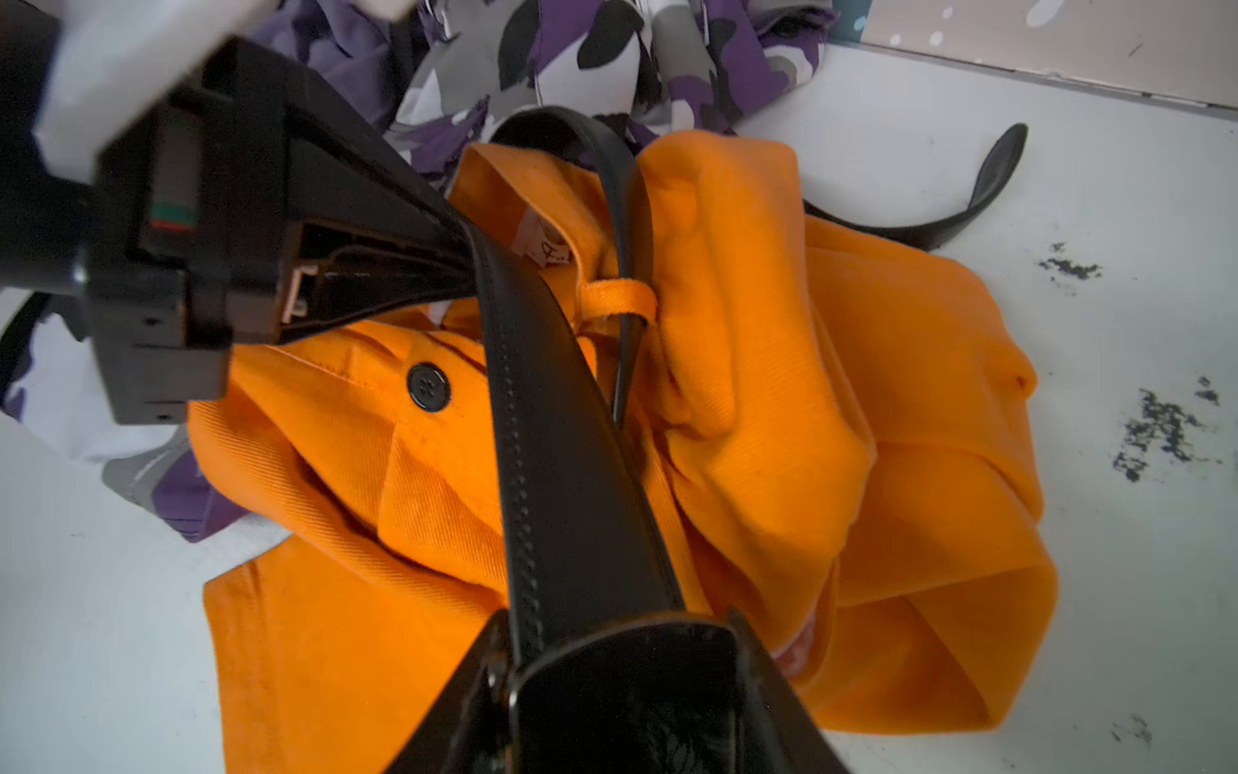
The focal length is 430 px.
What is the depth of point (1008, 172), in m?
0.240
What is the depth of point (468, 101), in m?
0.293
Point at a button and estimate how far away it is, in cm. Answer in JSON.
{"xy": [427, 380], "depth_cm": 17.0}
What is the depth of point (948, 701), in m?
0.165
